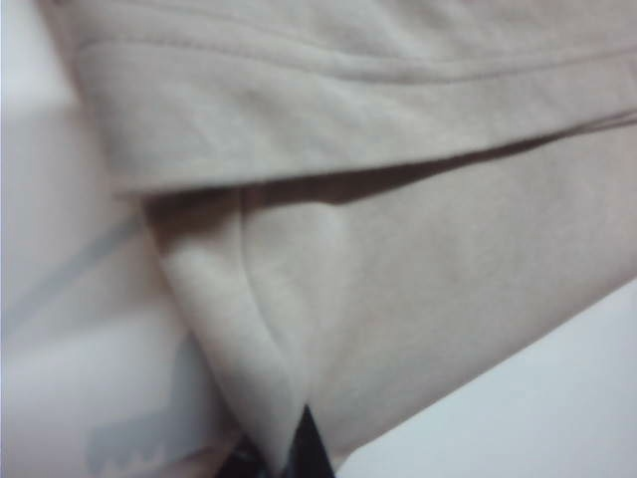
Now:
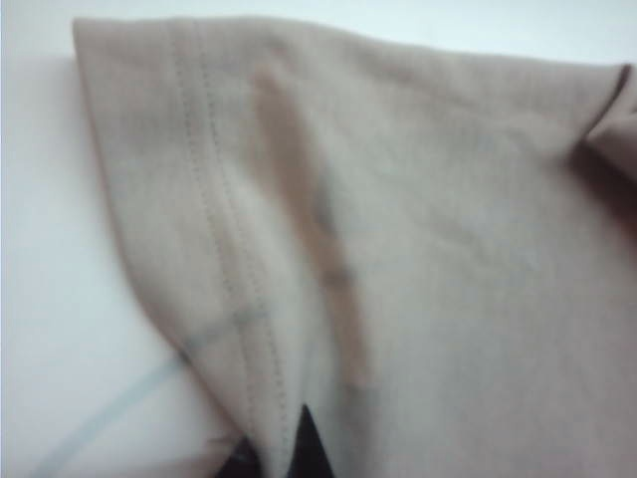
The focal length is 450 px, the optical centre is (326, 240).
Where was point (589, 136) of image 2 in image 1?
out of view
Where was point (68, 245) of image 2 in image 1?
out of view
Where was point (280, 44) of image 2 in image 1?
out of view
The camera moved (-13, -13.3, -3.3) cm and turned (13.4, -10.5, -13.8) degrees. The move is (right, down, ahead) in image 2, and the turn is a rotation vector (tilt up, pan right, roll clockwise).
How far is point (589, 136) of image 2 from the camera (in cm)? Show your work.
Same point in image 1: out of view, so can't triangulate
Estimated depth ~ 14.1 cm
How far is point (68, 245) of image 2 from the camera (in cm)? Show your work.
Same point in image 1: out of view, so can't triangulate
Estimated depth ~ 10.3 cm
